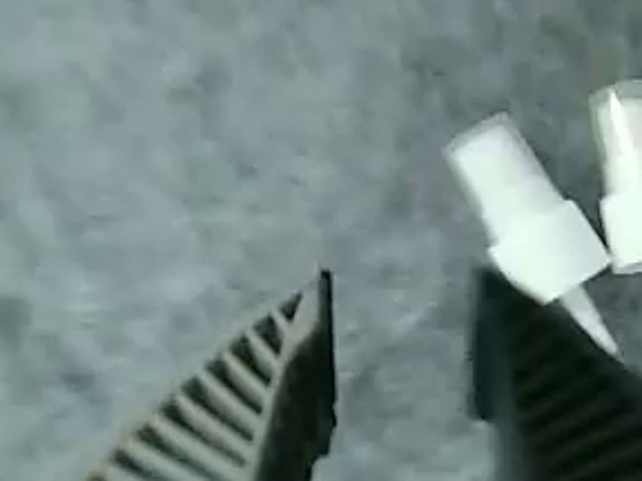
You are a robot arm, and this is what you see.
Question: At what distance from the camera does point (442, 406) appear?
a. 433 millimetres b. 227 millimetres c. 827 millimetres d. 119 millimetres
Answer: b.

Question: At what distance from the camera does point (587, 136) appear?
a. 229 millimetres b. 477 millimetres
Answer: a.

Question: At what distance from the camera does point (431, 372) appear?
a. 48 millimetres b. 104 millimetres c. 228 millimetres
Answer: c.

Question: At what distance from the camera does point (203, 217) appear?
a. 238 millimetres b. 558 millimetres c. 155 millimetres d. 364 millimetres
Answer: a.

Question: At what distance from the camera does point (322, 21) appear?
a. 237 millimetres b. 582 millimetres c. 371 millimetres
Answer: a.

